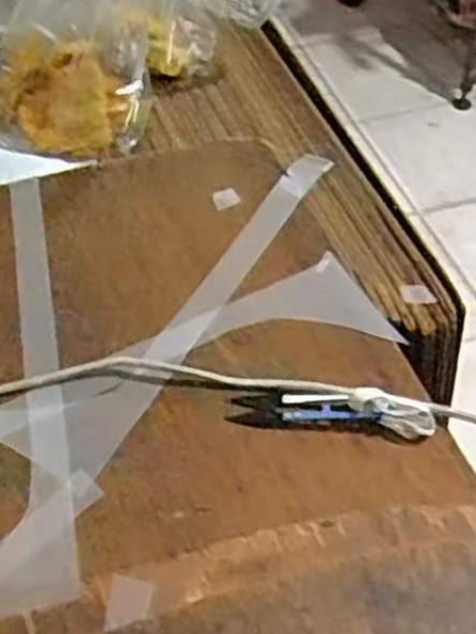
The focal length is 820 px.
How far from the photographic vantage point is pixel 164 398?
2.122ft

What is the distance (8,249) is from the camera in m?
0.749

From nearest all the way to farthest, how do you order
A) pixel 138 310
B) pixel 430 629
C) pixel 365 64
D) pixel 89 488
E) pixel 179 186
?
pixel 430 629
pixel 89 488
pixel 138 310
pixel 179 186
pixel 365 64

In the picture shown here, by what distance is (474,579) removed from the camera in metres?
0.541

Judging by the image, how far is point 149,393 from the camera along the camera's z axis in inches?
25.51

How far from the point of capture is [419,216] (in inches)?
81.62

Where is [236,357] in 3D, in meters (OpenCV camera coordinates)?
(-0.002, 0.033, 0.677)

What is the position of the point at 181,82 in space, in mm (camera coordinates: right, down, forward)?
(-65, -265, 963)

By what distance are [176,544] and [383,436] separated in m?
0.178

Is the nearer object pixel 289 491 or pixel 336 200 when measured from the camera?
pixel 289 491

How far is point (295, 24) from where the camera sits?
2665mm

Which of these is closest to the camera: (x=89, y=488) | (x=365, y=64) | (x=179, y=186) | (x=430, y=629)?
(x=430, y=629)

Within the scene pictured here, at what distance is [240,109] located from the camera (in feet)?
3.095

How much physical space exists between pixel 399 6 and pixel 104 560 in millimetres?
2281

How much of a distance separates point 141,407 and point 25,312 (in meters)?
0.145

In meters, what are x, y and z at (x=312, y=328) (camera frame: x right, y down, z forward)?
(0.062, 0.010, 0.700)

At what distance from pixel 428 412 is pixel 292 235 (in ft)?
0.723

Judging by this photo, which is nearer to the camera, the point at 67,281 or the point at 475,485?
the point at 475,485

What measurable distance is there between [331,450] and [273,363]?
93mm

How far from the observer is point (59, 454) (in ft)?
2.012

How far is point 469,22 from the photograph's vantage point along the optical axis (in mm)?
2347

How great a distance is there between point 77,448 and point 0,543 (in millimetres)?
92
